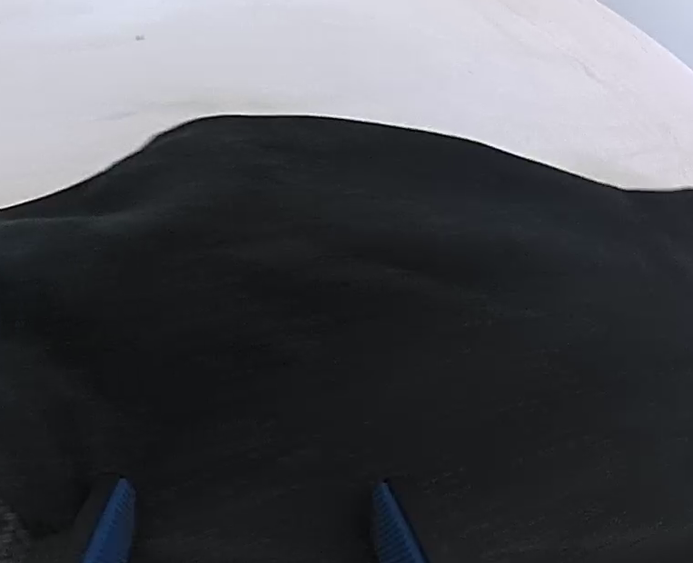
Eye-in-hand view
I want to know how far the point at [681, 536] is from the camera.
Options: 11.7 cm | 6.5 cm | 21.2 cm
11.7 cm
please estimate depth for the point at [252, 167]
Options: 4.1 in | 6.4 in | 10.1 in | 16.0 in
6.4 in
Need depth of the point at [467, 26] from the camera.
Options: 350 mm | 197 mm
350 mm
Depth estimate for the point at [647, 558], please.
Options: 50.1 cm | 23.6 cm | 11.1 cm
11.1 cm
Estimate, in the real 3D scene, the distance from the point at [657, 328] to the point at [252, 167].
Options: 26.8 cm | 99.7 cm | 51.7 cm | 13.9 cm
13.9 cm
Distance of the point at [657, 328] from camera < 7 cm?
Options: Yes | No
No
